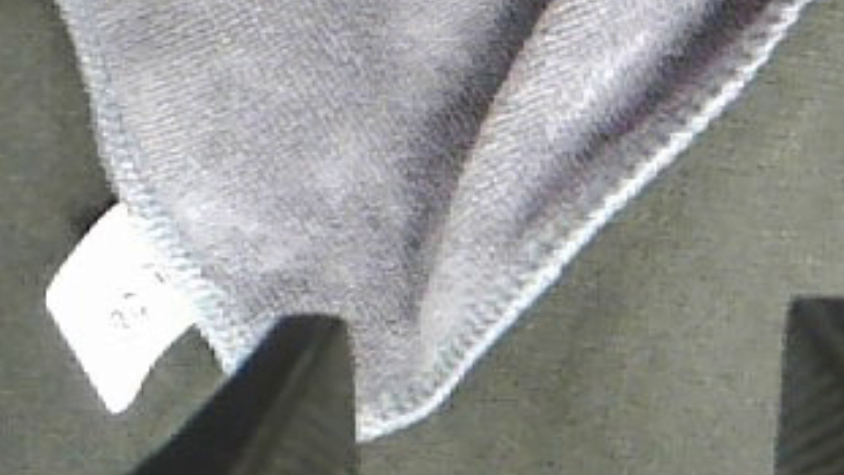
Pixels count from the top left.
the tag physical width	2.0 cm
